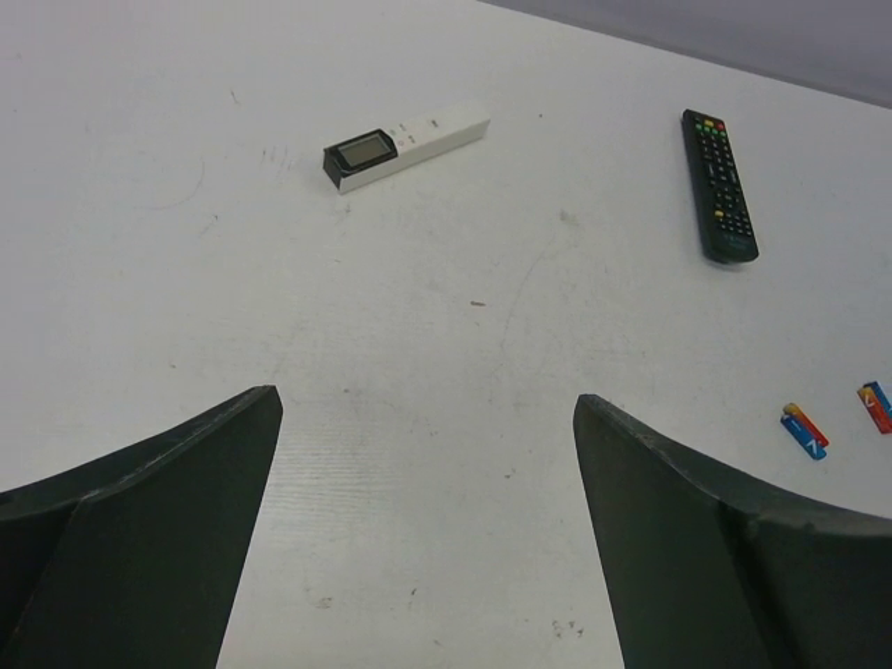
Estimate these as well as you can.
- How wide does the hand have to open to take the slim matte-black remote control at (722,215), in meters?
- 0.046 meters
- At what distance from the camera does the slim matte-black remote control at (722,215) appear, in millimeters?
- 508 millimeters
